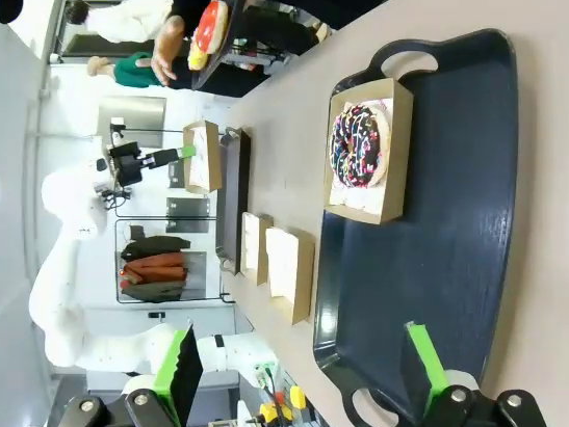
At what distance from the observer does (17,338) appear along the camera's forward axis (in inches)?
112.67

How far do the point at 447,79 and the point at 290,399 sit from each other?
97.7 cm

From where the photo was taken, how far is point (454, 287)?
306 mm

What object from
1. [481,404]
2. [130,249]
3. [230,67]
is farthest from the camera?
[130,249]

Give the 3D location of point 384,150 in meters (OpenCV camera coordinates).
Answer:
(0.097, -0.063, 0.358)

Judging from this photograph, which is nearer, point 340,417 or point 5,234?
point 340,417

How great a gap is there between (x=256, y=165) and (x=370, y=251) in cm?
52.2

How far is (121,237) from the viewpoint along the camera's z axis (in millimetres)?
4027

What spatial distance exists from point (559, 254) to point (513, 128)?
0.100 m

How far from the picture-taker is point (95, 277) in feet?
12.932

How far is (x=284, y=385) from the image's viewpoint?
1061 mm

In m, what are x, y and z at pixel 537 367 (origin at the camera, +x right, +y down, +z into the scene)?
(0.188, 0.112, 0.219)

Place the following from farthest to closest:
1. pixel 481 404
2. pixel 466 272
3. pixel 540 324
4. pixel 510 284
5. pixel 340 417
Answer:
pixel 340 417
pixel 466 272
pixel 510 284
pixel 540 324
pixel 481 404

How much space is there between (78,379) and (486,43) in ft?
16.663

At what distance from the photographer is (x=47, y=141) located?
142.23 inches

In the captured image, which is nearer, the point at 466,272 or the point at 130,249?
the point at 466,272

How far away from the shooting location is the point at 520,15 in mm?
233

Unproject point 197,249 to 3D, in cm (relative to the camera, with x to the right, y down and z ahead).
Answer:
(-102.7, 42.2, 434.8)

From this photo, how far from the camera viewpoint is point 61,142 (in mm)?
3673

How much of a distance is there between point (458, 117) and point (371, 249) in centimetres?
18.7

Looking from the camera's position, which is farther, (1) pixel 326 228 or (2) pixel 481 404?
(1) pixel 326 228

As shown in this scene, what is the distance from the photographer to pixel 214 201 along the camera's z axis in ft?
14.403

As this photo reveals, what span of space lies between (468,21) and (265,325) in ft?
2.334
